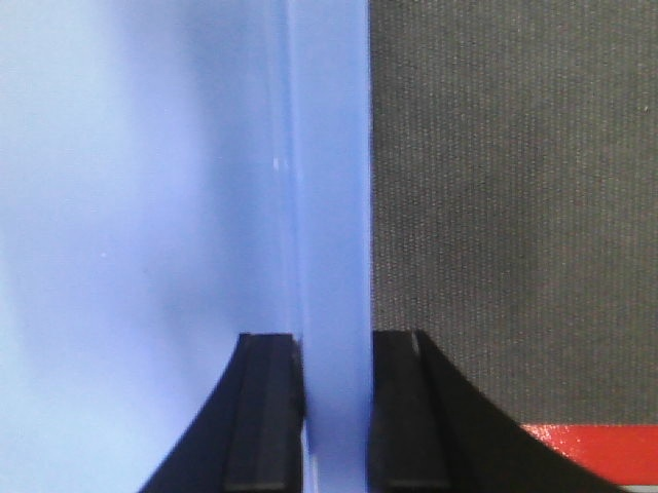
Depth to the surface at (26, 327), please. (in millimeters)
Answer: Depth: 154mm.
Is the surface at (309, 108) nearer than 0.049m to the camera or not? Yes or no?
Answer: no
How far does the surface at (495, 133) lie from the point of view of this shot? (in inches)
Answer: Roughly 7.5in.
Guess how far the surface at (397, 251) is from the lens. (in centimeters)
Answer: Roughly 16.8cm.
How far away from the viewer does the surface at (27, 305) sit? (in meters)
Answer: Its depth is about 0.154m.
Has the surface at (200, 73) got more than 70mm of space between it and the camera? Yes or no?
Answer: yes
